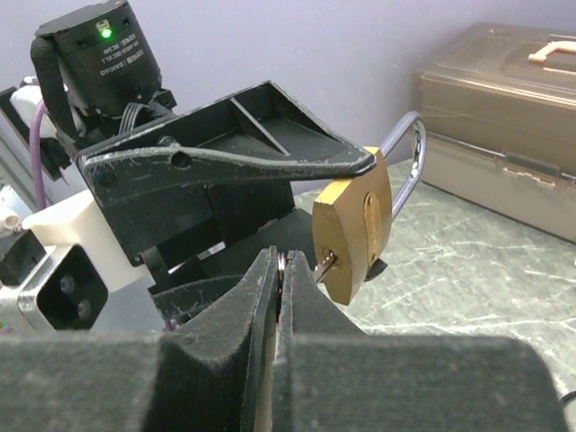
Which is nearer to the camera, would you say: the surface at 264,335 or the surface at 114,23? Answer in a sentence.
From the camera's viewpoint, the closer of the surface at 264,335 and the surface at 114,23 is the surface at 264,335.
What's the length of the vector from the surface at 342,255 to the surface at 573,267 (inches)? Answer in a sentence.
The straight-line distance between the surface at 342,255 and the surface at 573,267 is 20.6 inches.
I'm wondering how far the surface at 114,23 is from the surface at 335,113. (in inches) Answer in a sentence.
A straight line from the surface at 335,113 to the surface at 114,23 would be 21.7 inches long.
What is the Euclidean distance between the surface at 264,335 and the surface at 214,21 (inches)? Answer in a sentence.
The distance separating the surface at 264,335 and the surface at 214,21 is roughly 25.2 inches.
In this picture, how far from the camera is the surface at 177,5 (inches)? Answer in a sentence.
In this image, the depth of the surface at 177,5 is roughly 23.9 inches.
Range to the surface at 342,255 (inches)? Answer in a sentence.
The z-distance from the camera to the surface at 342,255 is 7.0 inches.
